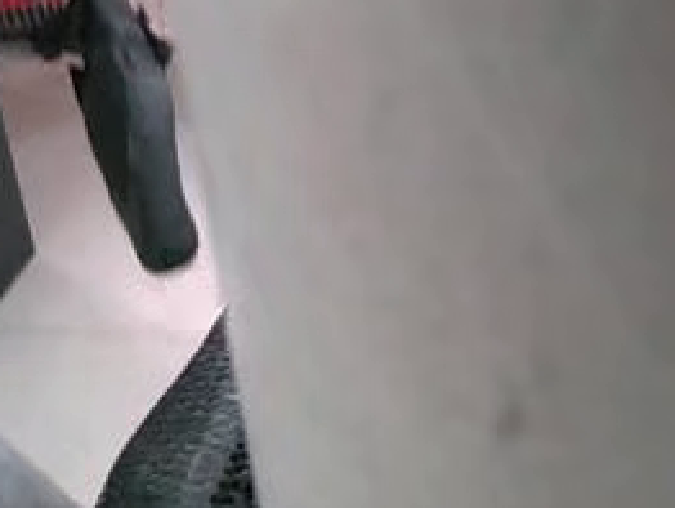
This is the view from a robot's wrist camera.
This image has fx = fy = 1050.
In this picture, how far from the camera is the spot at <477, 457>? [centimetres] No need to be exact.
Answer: I'd estimate 6 cm.
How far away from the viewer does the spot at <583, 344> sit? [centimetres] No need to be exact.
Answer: Around 6 cm.
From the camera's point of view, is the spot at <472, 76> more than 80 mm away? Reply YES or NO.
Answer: NO
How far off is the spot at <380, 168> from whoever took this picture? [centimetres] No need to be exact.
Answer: Maybe 6 cm.
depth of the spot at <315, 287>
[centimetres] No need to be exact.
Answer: The depth is 6 cm.
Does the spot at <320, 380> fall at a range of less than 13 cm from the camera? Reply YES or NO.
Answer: YES
